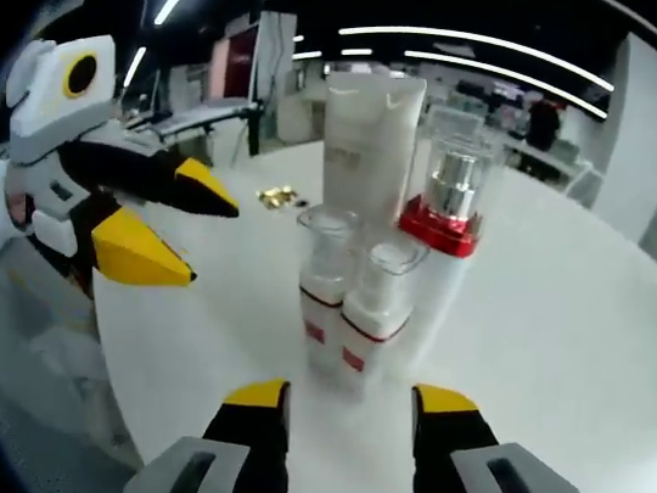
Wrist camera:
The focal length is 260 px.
**pixel x=338, y=163 further than 20 centimetres from cam
Answer yes or no.**
No

**Measure pixel x=374, y=51 to pixel x=279, y=418, straight line. A rough figure will do. Spell it out.**
Four hundred ninety-four centimetres

**Give the depth of pixel x=516, y=122 relative to the camera. A rough figure will do. Spell it out.**
Two hundred sixty-four centimetres

**What is the range offset of pixel x=493, y=80 behind pixel x=315, y=240? A rough figure will do. Spell it out.**
Two hundred seventy centimetres

**How far away does pixel x=376, y=318 sit from the point where this was shot? A rough figure will do. Spell it out.**
Ten centimetres

**Please tell me the depth of pixel x=374, y=51 as seen from the camera. A rough figure will do. Spell it out.**
Three hundred fifty centimetres

